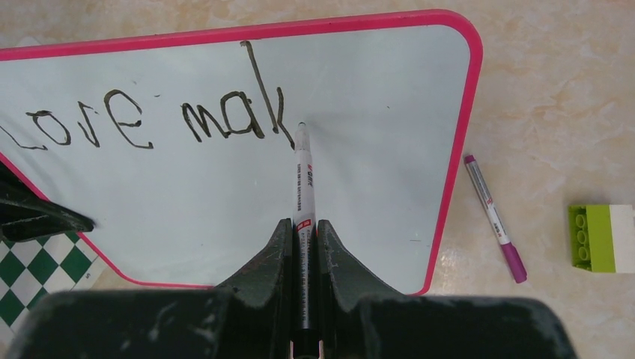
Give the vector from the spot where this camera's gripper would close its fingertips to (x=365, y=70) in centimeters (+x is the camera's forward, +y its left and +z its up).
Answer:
(2.7, -3.0, 8.1)

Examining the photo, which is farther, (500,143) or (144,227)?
(500,143)

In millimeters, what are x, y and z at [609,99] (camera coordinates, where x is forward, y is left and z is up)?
(340, -309, 88)

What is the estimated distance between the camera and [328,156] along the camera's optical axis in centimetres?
22.2

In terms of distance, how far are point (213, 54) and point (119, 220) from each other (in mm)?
206

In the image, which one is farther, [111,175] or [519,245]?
[519,245]

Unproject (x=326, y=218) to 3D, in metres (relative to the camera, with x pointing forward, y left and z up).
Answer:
(0.266, -0.007, -0.030)

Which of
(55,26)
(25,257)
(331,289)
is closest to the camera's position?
(331,289)

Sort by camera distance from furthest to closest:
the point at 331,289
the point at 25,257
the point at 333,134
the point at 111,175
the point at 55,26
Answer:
the point at 55,26
the point at 25,257
the point at 111,175
the point at 333,134
the point at 331,289

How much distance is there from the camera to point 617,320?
12.68 inches

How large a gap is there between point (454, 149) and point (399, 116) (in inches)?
1.77

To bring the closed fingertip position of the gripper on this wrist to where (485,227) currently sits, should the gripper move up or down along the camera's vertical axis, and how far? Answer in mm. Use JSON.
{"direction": "down", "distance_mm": 30}

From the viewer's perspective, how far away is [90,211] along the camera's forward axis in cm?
29.7

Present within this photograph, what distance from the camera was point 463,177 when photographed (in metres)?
0.357

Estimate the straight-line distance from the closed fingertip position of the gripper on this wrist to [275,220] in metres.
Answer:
0.132

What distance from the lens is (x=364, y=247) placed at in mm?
288

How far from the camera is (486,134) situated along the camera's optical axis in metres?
0.357

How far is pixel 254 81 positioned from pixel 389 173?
4.26 inches

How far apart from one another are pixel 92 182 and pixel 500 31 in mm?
442

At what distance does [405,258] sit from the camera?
0.292 metres

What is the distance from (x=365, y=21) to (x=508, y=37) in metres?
0.293

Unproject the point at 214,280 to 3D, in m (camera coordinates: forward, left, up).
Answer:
(0.362, 0.116, -0.111)

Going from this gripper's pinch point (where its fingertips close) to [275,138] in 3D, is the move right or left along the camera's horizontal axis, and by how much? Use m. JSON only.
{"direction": "left", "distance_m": 0.024}

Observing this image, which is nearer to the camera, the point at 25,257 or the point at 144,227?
the point at 144,227

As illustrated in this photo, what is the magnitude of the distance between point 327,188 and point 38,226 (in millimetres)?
281

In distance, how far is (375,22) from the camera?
157mm

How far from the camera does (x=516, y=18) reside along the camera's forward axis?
1.188ft
